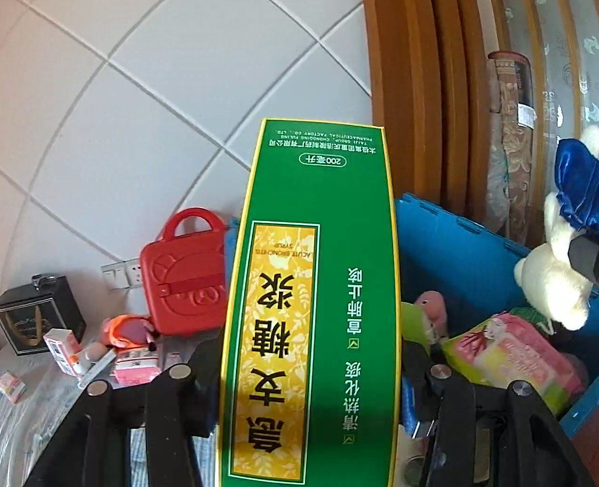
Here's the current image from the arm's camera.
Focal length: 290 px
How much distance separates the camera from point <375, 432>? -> Approx. 2.7in
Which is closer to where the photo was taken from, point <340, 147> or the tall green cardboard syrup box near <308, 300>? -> The tall green cardboard syrup box near <308, 300>
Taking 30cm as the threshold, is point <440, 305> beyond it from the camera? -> Yes
